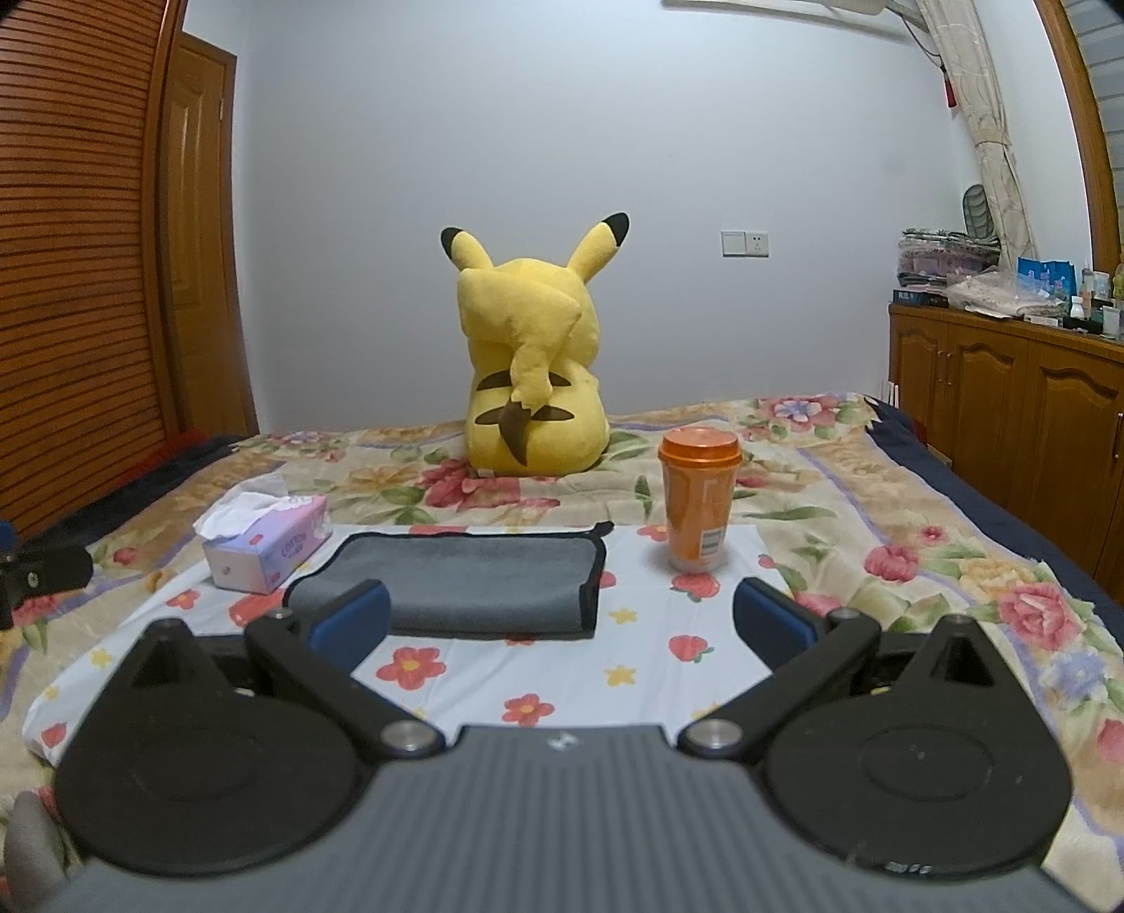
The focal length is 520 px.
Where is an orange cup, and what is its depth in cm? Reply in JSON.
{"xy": [700, 461], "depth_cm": 45.4}
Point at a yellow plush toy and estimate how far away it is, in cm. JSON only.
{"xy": [528, 322], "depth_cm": 74.2}
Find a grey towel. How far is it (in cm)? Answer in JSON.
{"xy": [447, 581], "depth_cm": 49.0}
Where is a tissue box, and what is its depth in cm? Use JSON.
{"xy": [251, 562], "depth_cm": 46.8}
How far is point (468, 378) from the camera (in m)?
1.823
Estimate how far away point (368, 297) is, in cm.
174.5
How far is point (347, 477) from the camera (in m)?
0.892
